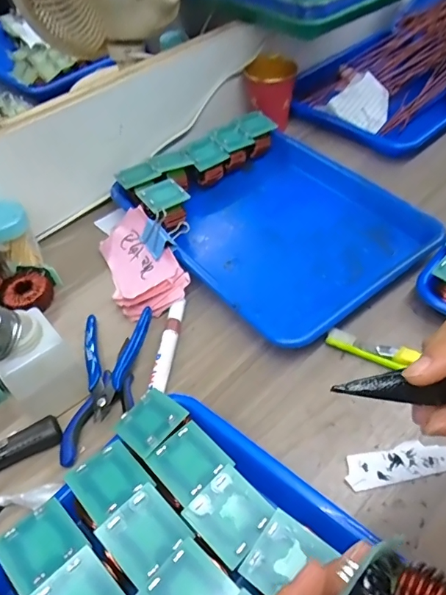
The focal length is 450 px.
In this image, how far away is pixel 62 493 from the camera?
304 mm

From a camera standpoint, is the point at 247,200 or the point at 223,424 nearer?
the point at 223,424

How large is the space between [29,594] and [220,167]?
493 millimetres

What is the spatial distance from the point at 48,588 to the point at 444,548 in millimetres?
263

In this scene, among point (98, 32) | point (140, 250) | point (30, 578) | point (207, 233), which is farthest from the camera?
point (98, 32)

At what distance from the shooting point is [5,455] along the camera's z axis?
349 mm

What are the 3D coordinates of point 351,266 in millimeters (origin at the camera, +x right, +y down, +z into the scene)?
(139, -33, 486)

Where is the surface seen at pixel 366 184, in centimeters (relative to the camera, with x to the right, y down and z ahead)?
(17.5, -13.7, 55.6)

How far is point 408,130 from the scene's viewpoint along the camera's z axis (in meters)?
0.691

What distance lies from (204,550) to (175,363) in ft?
0.589

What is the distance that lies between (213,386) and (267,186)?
0.311 metres

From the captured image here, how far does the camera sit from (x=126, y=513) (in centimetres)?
28.1

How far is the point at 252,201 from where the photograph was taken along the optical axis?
0.587 metres

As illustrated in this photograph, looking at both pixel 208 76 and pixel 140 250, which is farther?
pixel 208 76

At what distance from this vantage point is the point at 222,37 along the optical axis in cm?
62.0

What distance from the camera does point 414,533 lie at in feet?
1.032

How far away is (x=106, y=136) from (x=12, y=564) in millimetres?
444

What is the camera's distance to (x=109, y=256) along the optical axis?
51.1 cm

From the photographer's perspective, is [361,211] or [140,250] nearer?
[140,250]

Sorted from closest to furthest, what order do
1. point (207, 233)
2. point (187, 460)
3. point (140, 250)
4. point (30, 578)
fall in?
point (30, 578), point (187, 460), point (140, 250), point (207, 233)

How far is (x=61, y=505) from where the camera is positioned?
29.6 centimetres

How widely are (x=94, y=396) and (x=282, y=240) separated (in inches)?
10.88

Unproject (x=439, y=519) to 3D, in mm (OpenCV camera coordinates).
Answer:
(158, 162, 318)
